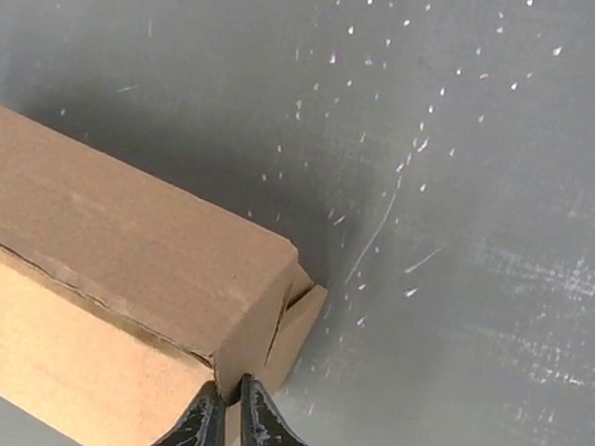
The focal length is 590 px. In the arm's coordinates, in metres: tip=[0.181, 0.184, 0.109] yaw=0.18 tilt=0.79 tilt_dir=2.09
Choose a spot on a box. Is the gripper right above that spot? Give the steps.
Box: pixel (54, 232)
Going straight down, the gripper lands at: (276, 358)
Error right in the picture ~ -0.049 m
Error up in the picture ~ 0.039 m
Picture right, in the arm's axes = (cos(yaw), sin(yaw)) = (cos(0.18), sin(0.18)) = (0.984, 0.179)
Picture up, in the arm's axes = (-sin(yaw), cos(yaw)) = (-0.179, 0.984)
Move = error right * picture right + error up * picture up = -0.049 * (0.984, 0.179) + 0.039 * (-0.179, 0.984) = (-0.055, 0.030) m
New position = tip + move = (0.181, 0.184) + (-0.055, 0.030) = (0.126, 0.214) m
Length of the move = sqrt((-0.055)**2 + 0.030**2) = 0.063 m
Lined up (within 0.02 m)? 0.063 >= 0.02, so no
